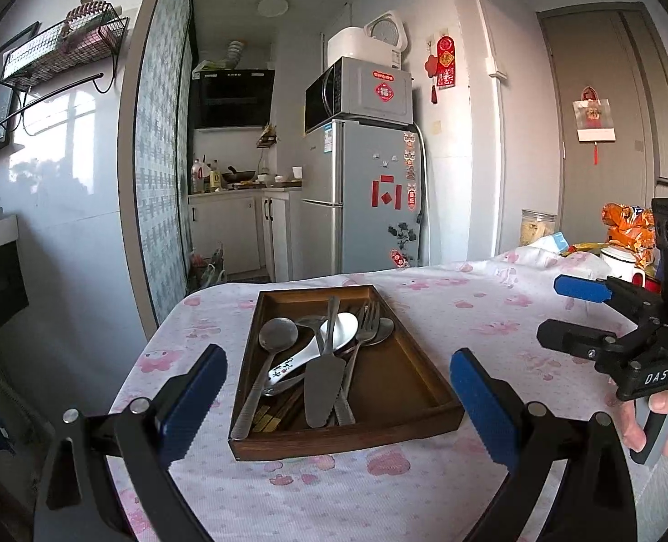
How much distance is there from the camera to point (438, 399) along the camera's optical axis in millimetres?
211

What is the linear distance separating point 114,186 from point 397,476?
730 millimetres

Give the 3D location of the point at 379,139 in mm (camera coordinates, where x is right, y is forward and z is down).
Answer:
(171, 951, -492)

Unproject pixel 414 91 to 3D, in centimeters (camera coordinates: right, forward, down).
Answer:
(36.5, 103.6, -81.1)

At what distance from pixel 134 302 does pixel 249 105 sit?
2.291m

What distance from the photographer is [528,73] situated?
862 millimetres

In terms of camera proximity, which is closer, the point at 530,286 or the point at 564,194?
the point at 530,286

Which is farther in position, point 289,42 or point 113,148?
point 289,42

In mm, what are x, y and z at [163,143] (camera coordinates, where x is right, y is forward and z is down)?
(-846, 1090, -630)

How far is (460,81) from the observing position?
797mm

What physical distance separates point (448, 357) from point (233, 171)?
222.2cm

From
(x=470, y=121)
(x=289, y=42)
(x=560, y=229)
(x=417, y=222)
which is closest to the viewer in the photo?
(x=470, y=121)

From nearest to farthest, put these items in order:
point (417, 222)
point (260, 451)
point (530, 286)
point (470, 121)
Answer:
point (260, 451) → point (530, 286) → point (470, 121) → point (417, 222)

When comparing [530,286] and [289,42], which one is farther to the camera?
[289,42]

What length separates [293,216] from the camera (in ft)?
4.442

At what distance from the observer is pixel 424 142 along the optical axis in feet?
3.506

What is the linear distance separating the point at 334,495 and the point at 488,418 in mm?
132

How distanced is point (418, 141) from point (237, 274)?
5.641ft

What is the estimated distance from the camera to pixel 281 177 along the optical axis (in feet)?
6.482

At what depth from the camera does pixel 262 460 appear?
16.6cm

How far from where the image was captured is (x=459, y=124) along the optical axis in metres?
0.876

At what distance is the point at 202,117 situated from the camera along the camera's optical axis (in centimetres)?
207.1

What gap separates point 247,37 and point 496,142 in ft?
7.752
